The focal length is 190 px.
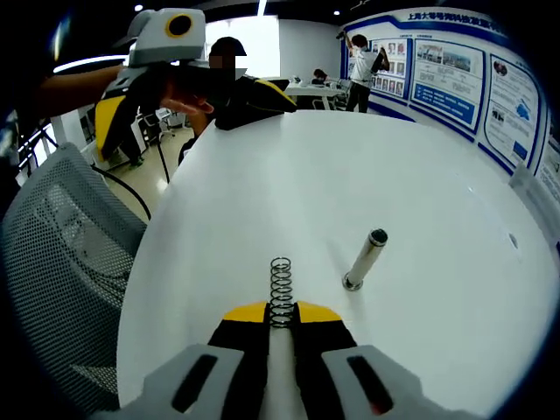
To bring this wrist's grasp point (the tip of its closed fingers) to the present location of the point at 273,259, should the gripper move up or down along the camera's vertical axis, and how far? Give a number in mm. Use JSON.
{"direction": "up", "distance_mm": 26}

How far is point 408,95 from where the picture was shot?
1.806 m

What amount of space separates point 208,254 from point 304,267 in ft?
0.279

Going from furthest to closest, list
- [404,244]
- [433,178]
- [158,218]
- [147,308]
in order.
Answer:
1. [433,178]
2. [158,218]
3. [404,244]
4. [147,308]

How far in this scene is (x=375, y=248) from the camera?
0.300 feet

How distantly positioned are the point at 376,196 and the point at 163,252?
0.252m

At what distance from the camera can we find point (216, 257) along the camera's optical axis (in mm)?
152

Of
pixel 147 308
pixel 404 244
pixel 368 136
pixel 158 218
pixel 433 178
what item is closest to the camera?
pixel 147 308

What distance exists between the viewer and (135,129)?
7.704 feet

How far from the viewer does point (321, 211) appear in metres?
0.193

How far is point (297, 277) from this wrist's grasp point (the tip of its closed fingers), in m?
0.020

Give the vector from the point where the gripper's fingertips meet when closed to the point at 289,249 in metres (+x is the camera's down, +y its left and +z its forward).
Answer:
(-0.033, -0.001, 0.033)

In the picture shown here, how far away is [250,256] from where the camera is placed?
154mm

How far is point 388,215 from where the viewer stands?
0.608 ft

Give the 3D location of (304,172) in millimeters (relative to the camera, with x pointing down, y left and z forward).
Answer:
(-61, -30, 251)

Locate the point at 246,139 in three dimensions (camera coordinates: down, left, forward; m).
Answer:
(-0.163, 0.078, 0.363)

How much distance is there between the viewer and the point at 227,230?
0.176 m

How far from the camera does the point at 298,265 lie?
146mm

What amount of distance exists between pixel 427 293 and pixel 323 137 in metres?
0.342

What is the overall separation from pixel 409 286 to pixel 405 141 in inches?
17.24

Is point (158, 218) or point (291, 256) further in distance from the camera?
point (158, 218)

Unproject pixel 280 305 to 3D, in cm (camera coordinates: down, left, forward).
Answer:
(6.4, 0.2, 12.2)

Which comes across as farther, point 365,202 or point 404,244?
point 365,202

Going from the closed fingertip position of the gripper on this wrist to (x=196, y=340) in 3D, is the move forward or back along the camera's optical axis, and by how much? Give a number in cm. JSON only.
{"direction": "back", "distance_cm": 2.7}

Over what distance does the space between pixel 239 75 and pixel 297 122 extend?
0.353 meters

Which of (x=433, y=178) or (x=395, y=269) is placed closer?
(x=395, y=269)

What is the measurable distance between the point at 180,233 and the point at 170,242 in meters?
0.016
